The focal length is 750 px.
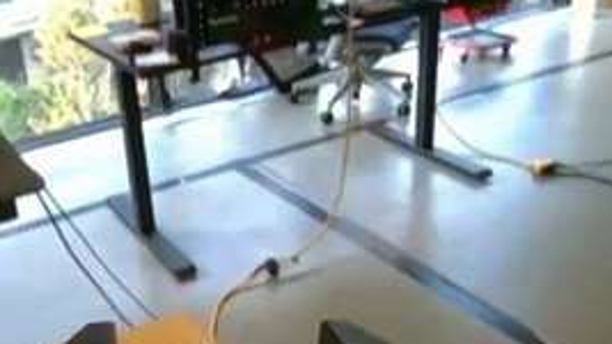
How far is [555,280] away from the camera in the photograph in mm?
2570

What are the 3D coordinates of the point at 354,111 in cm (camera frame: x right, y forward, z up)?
(22.1, 389.4, 30.0)

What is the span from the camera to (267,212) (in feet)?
10.052

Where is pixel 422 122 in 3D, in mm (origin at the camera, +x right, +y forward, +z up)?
(499, 3514, 214)

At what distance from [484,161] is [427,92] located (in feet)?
1.271

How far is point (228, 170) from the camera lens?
3.423 metres

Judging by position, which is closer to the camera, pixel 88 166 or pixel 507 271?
pixel 507 271

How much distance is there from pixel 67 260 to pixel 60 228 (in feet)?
0.903

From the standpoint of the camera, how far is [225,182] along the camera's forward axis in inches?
131.00

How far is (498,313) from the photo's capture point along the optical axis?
241.0cm

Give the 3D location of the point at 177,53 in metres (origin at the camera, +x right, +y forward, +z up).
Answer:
(-0.408, 2.338, 0.371)

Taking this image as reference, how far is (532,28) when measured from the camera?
5258 millimetres

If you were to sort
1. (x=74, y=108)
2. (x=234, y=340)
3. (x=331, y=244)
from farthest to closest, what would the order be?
1. (x=74, y=108)
2. (x=331, y=244)
3. (x=234, y=340)

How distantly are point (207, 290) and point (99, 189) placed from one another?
3.274 feet

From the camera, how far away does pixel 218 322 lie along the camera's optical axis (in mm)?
2364

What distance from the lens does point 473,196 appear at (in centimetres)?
314.6

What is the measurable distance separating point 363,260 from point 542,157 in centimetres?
114.4

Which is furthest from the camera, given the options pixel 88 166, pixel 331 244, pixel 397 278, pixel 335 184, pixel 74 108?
pixel 74 108

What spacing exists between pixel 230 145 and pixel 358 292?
1.398 m

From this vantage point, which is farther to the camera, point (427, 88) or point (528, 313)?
point (427, 88)

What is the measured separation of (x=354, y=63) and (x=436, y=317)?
5.758 feet

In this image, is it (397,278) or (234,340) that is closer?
(234,340)

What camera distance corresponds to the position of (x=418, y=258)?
2.712 m
